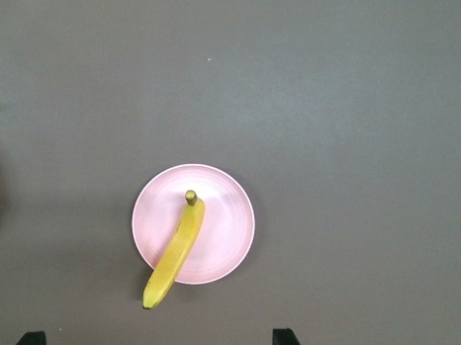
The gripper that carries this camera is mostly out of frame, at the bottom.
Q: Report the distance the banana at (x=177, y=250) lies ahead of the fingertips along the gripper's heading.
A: Counting only the direction the gripper points, the banana at (x=177, y=250) is ahead of the jaw tips by 16.8 inches.
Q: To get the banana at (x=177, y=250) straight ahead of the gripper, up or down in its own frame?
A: In the tool frame, the vertical direction toward the banana at (x=177, y=250) is down.
